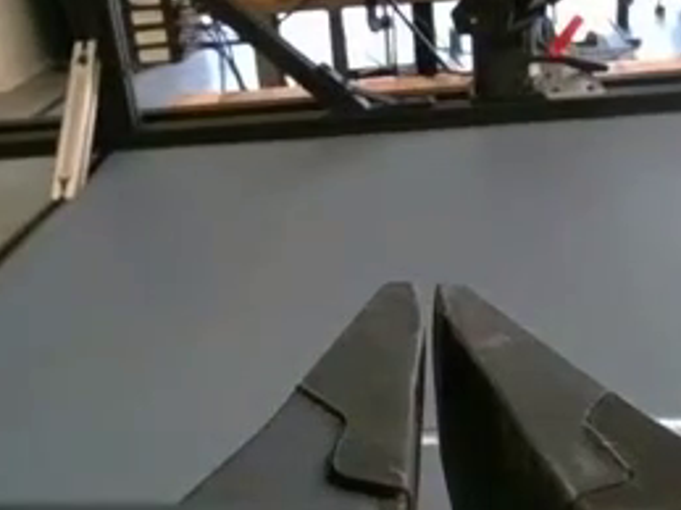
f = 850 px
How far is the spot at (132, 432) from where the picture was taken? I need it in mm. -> About 398 millimeters
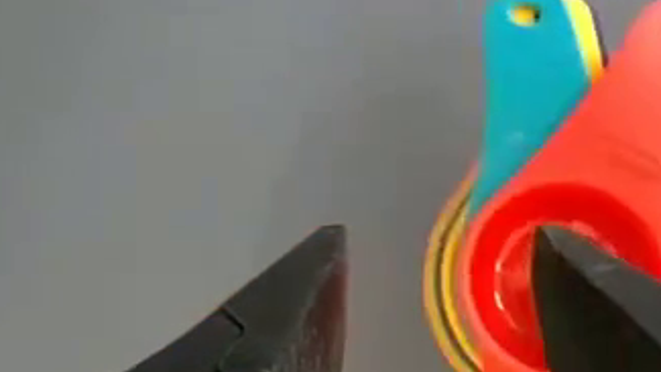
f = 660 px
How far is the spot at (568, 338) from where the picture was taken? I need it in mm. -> About 88 millimeters
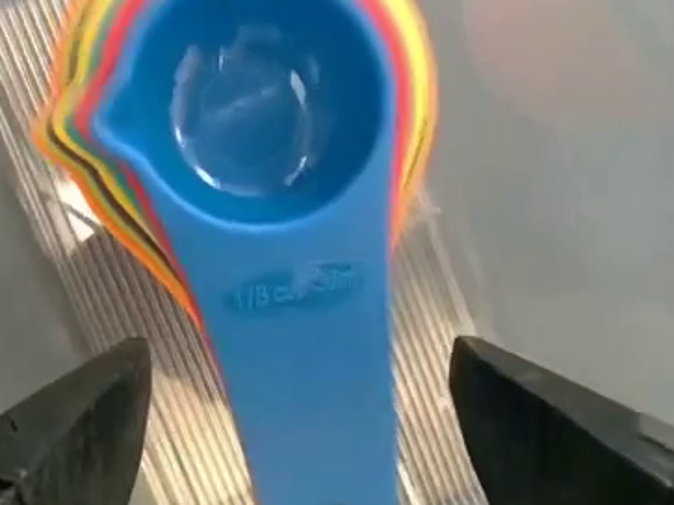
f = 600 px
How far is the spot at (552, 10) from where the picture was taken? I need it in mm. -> About 208 millimeters
